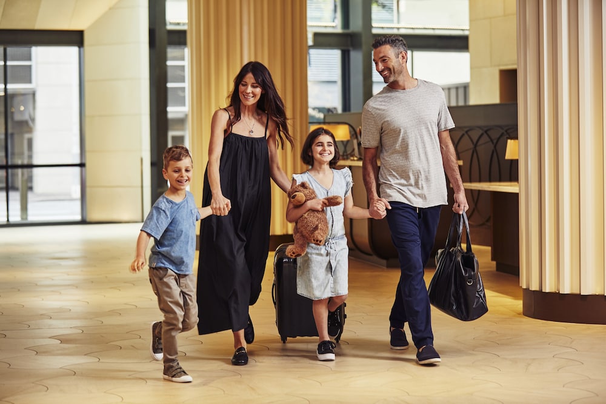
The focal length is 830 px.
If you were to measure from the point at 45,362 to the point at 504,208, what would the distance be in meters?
4.66

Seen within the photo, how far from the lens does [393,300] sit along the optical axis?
20.7ft

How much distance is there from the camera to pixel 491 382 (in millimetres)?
3818

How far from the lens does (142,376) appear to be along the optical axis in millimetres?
4004

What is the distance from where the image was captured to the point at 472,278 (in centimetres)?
421

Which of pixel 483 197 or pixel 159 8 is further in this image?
pixel 159 8

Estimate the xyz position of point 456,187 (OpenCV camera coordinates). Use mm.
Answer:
(786, -74, 4266)

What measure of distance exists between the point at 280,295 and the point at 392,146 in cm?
104

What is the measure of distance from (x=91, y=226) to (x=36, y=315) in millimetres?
8621

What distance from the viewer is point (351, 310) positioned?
586 cm

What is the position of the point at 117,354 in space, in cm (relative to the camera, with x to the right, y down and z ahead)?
(-100, 82, 450)

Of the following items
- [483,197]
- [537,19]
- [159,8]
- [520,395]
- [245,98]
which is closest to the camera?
[520,395]

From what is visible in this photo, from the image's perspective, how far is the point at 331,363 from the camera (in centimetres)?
423

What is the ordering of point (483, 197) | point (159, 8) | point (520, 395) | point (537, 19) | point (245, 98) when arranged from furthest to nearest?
point (159, 8) > point (483, 197) > point (537, 19) > point (245, 98) > point (520, 395)

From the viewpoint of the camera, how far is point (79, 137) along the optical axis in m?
15.2

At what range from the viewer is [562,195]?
520 cm

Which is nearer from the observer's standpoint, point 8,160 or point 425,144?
point 425,144

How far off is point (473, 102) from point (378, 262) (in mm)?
6376

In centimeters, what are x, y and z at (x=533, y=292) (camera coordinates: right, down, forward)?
(151, 59, 545)

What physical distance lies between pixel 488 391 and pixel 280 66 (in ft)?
21.8

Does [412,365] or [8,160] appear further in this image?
[8,160]

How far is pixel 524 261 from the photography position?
548 cm

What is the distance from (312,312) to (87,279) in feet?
13.1
